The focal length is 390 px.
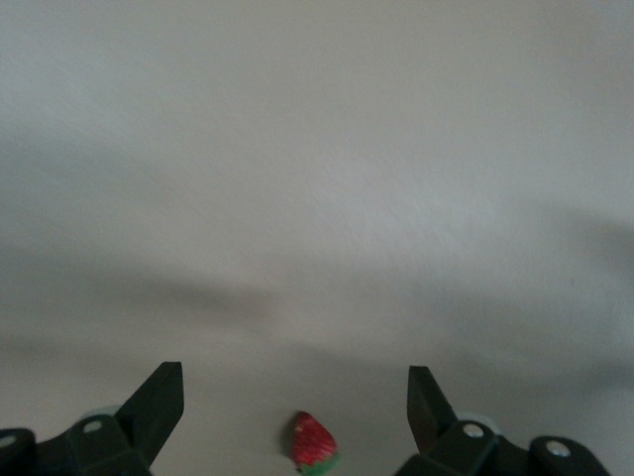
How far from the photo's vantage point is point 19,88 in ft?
0.666

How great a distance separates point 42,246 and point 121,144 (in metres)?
0.073

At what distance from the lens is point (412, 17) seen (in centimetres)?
24.5

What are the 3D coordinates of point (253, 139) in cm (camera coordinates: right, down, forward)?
(-4.1, -6.2, 23.3)

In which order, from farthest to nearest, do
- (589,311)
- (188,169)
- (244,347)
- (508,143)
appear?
(589,311) → (508,143) → (244,347) → (188,169)

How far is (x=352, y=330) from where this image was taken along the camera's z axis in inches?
10.31

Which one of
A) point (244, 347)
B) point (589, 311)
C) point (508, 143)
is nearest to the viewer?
point (244, 347)

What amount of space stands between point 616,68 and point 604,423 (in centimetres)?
28.7

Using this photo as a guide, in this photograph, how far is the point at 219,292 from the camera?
23.9 cm

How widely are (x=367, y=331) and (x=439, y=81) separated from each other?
0.575 feet

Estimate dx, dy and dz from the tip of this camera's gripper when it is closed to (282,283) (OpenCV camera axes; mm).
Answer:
(-14, -36, 83)

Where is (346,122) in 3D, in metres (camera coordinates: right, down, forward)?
(0.017, -0.076, 0.244)

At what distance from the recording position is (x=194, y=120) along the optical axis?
22.4 cm

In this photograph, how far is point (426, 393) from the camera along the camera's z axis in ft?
0.414

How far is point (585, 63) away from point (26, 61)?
1.178 feet

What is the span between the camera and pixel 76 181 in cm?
21.4

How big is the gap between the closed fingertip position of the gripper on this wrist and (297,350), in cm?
9.1

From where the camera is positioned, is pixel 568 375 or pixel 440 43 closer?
pixel 440 43

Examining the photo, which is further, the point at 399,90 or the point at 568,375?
the point at 568,375

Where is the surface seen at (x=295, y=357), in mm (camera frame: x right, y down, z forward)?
(-16, 77, 255)

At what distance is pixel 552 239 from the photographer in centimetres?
28.9

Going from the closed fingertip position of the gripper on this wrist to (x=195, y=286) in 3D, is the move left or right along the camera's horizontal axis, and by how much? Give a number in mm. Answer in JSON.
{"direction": "left", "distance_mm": 66}

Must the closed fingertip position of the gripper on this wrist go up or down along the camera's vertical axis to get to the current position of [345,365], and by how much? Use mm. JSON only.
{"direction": "down", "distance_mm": 22}

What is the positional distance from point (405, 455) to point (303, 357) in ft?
0.371

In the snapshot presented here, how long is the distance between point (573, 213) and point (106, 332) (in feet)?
1.100

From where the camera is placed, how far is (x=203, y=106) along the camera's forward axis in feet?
0.736

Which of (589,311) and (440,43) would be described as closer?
(440,43)
